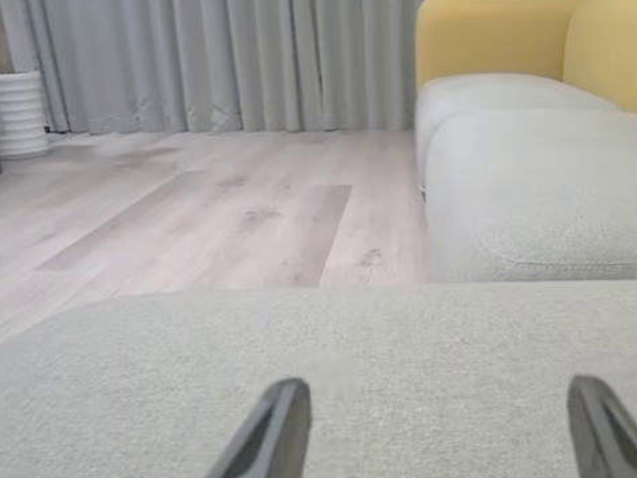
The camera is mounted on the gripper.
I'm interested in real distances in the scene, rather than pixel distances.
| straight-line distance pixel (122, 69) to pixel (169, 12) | 41 cm |
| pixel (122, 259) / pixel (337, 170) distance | 119 cm |
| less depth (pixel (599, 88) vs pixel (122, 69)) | pixel (599, 88) |
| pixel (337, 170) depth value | 279 cm |
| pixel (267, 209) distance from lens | 223 cm |
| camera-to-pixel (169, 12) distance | 383 cm |
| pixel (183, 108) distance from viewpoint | 396 cm |
